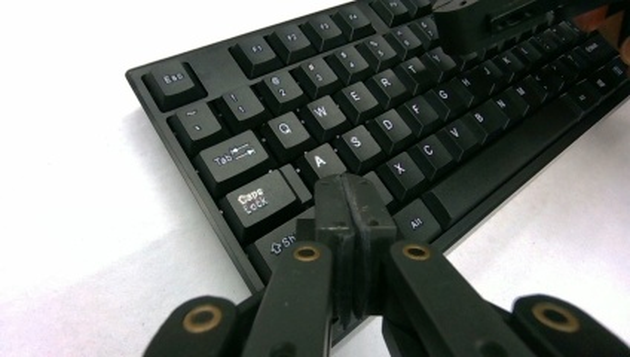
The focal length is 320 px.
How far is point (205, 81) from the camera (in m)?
0.134
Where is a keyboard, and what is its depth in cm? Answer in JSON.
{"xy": [333, 92], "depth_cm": 14.6}
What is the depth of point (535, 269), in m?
0.150
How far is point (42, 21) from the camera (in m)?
0.150
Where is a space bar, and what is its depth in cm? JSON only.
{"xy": [458, 194], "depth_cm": 13.7}
